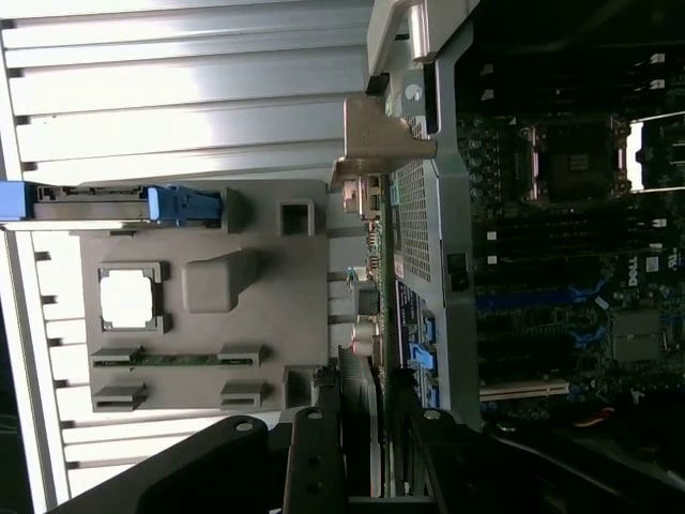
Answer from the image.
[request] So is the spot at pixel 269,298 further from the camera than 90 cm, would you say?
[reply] No.
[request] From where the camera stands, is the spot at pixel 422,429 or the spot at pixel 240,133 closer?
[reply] spot at pixel 422,429
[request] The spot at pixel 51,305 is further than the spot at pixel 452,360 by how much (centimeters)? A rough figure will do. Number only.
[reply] 16
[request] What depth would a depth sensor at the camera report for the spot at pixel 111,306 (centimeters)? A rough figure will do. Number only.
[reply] 36
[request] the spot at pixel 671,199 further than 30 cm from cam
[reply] Yes.
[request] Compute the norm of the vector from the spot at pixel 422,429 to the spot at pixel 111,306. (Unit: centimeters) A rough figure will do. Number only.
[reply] 34
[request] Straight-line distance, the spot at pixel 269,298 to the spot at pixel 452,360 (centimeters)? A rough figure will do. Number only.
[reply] 20
